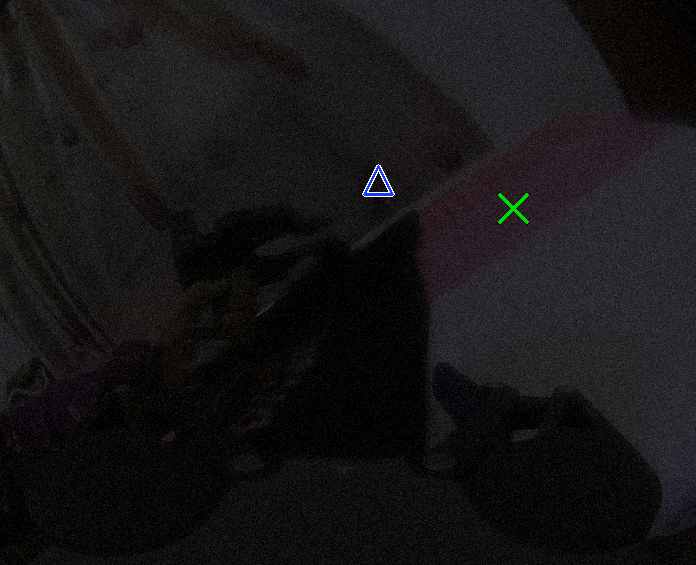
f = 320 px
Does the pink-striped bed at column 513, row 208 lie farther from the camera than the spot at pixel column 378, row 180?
No.

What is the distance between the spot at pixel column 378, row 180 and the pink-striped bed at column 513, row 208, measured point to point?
Roughly 324 millimeters in a straight line.

